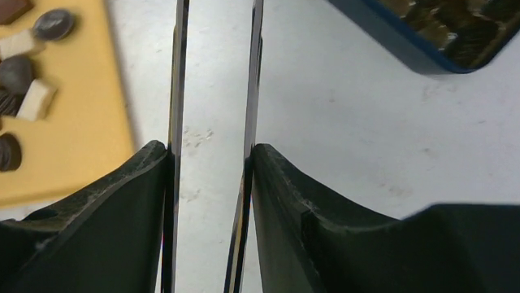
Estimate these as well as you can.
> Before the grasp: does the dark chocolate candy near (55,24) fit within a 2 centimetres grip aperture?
No.
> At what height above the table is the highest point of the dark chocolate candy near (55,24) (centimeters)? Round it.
2
